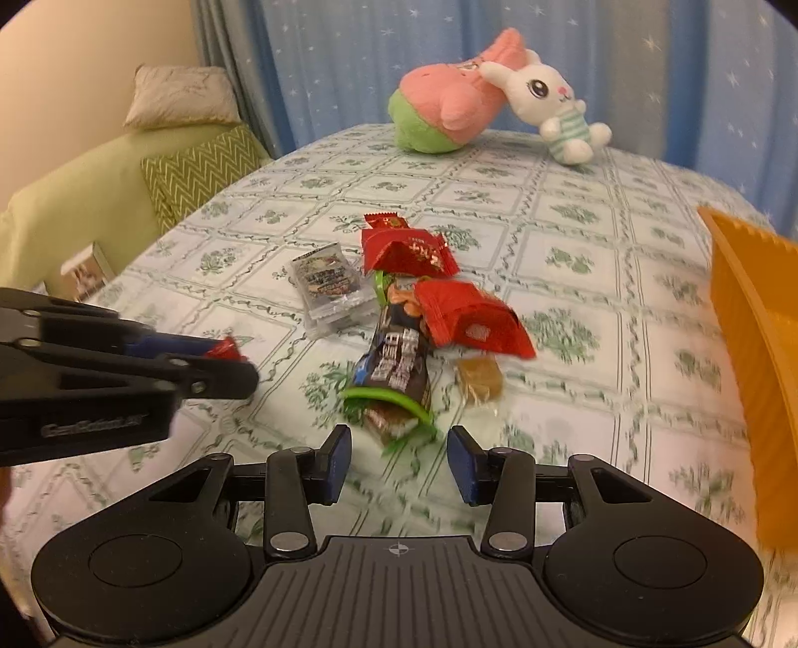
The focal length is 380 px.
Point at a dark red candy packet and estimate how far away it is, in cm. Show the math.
Pixel: (461, 313)
Edge pixels: (471, 347), (479, 289)
Size in the image = √((479 − 471)² + (347 − 289)²) = 59 px
Physical size ≈ 3.2 cm
Depth = focal length × physical size / size in the image = 380 × 3.2 / 59 = 20.6 cm
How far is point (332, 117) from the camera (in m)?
1.024
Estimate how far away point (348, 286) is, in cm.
23.1
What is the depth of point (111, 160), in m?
0.828
